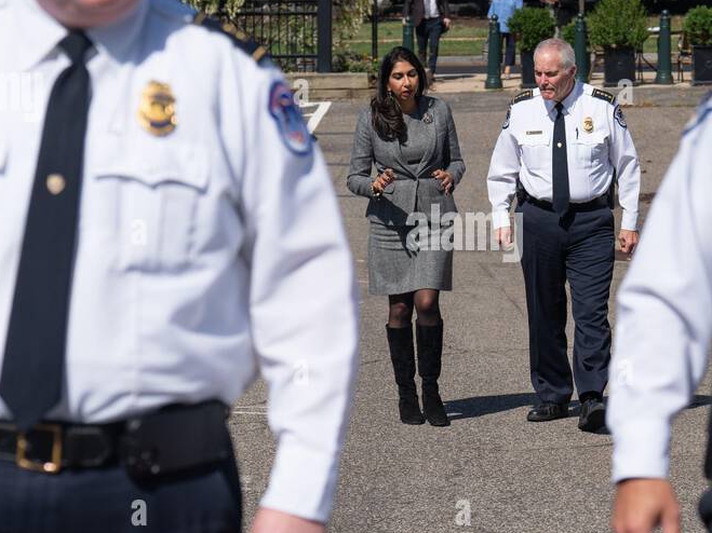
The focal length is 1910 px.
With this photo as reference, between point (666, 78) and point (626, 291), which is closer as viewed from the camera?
point (626, 291)

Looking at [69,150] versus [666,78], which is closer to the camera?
[69,150]

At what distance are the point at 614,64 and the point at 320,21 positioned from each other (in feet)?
14.9

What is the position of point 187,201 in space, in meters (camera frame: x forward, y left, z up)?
(3.25, 0.28, 0.11)

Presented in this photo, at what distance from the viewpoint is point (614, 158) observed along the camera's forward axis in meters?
10.2

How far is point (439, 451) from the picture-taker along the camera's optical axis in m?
9.32

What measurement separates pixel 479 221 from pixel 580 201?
711 cm

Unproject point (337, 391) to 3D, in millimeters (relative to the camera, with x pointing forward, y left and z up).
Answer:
(3318, 32, -216)

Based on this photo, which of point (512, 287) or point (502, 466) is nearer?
point (502, 466)

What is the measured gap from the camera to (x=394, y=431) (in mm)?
9857

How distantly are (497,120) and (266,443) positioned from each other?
16.5 metres

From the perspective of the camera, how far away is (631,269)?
3.47 m

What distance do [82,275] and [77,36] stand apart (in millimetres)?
432

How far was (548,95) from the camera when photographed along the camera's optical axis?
10077mm

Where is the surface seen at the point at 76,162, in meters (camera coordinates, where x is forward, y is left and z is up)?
(3.23, 0.47, 0.17)

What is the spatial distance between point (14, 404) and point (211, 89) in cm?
64

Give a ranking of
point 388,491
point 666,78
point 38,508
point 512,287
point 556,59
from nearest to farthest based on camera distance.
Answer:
1. point 38,508
2. point 388,491
3. point 556,59
4. point 512,287
5. point 666,78

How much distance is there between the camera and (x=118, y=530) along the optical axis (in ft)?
10.5

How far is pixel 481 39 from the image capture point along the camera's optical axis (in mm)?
41334

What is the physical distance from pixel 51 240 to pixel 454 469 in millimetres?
5853

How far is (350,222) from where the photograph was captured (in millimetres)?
17927

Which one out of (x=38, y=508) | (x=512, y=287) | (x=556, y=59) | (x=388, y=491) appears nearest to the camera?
(x=38, y=508)

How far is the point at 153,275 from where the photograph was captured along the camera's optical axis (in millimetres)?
3226
